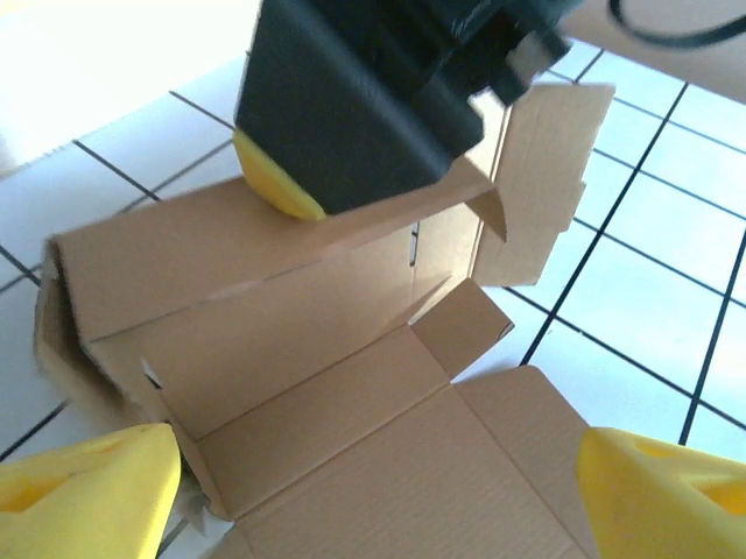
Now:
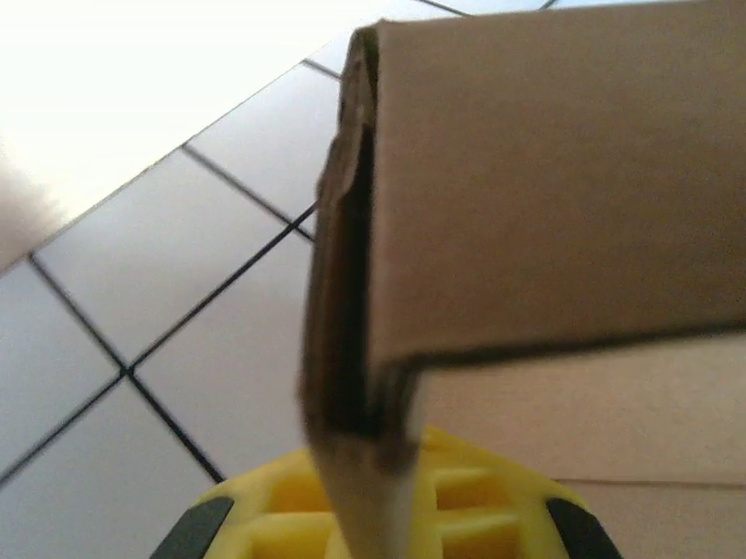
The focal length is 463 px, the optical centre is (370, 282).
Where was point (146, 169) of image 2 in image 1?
[46, 155]
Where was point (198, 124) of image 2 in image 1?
[88, 127]
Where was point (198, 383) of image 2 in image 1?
hidden
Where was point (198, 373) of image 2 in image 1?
hidden
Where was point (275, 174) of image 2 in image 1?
[141, 163]
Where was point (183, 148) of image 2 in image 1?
[75, 143]
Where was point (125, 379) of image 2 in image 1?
[26, 277]
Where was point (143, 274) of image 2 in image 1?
[42, 219]
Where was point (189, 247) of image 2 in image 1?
[76, 204]
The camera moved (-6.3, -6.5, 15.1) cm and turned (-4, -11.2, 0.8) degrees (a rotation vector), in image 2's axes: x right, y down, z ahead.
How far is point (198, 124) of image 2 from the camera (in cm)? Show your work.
Match in image 1: (88, 127)
Lens distortion: small
Corrected for the turn = (88, 127) rotated by (4, 11.2, -0.8) degrees = (193, 109)
Disparity in y = 109 - 124 = -15 px
Pixels from centre = 109 - 282 = -173 px
Depth = (focal length · move down - pixels from centre · move ahead) / disparity = (463 · (-6.5) - (-173) · 15.1) / (-15) = (-3009.5 - (-2612.3)) / (-15) = -397.2 / (-15) = 26.5 cm
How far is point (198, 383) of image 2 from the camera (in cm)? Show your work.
Match in image 1: hidden, so can't triangulate
Depth by eye ≈ 19.1 cm
